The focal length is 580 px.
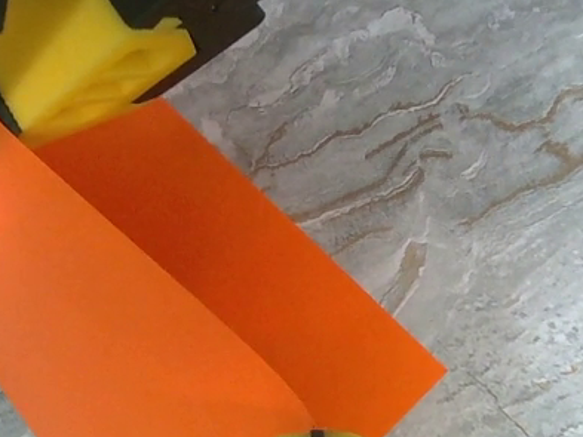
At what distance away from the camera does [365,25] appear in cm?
16.9

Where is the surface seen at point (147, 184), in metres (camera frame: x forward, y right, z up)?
(0.172, -0.042, 0.010)

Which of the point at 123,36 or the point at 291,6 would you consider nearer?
the point at 123,36

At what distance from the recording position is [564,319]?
140 millimetres

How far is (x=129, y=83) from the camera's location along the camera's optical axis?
0.357 ft

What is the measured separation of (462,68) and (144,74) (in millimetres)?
91

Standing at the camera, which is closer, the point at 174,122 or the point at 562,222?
the point at 562,222

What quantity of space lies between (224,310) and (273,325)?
1.4 centimetres

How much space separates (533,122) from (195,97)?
9.7 cm

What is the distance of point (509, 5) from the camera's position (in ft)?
0.523

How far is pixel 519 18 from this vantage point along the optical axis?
158 mm

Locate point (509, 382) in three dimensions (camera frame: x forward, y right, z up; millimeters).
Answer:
(140, 54, -41)

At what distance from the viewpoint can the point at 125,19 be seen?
0.085 m

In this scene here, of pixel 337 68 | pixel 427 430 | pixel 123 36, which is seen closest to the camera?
pixel 123 36

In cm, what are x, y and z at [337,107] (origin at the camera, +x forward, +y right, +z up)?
(16.6, 1.3, 3.1)

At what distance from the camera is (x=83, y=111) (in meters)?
0.115

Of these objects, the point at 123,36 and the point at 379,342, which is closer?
the point at 123,36

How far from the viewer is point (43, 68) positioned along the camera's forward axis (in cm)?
10.1

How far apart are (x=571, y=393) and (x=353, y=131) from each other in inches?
3.46

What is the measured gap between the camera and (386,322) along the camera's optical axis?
15.0cm

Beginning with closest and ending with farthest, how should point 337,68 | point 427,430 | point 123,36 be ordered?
point 123,36
point 427,430
point 337,68

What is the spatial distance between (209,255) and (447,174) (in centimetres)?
6.8
